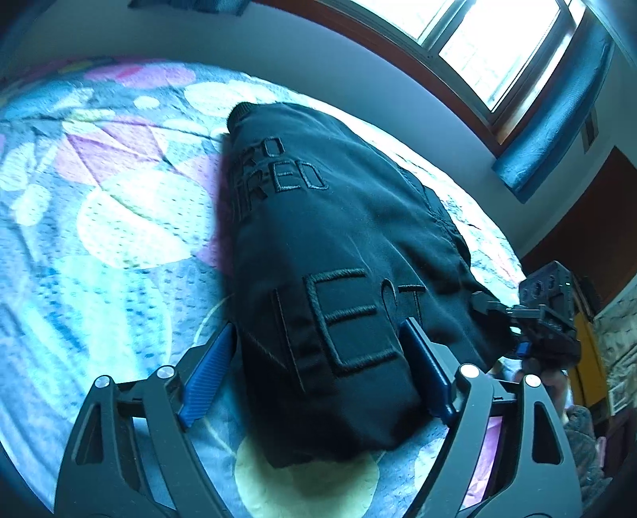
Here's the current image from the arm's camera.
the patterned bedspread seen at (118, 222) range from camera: 124 mm
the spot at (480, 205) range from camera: 1103 mm
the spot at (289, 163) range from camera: 141 mm
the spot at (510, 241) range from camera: 1511 mm
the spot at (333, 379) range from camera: 71 mm
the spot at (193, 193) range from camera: 174 mm
